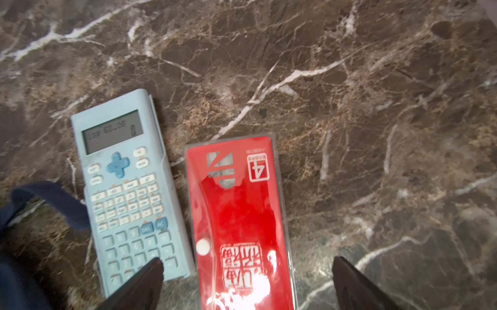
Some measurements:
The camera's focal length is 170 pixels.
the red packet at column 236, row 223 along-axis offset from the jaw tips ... 5.1 centimetres
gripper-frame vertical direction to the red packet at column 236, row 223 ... down
